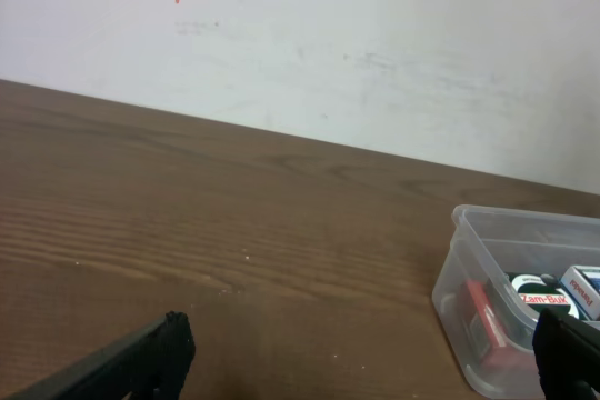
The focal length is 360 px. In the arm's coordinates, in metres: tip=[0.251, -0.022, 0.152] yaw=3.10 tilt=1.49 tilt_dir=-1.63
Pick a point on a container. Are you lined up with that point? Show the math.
Container: at (509, 240)
Where the gripper would land, going straight down: below the image
Gap right in the image ≈ 0.176 m
Gap up in the image ≈ 0.212 m
Image right, in the arm's axes = (cos(yaw), sin(yaw)) = (cos(3.10), sin(3.10)) = (-0.999, 0.042)
Image up, in the arm's axes = (-sin(yaw), cos(yaw)) = (-0.042, -0.999)
Move = gap right * image right + gap up * image up = 0.176 * (-0.999, 0.042) + 0.212 * (-0.042, -0.999) = (-0.185, -0.204) m
Goal = tip + move = (0.251, -0.022) + (-0.185, -0.204) = (0.066, -0.226) m
Length of the move = sqrt((-0.185)^2 + (-0.204)^2) = 0.275 m
Lined up (within 0.02 m)? 0.275 >= 0.02, so no
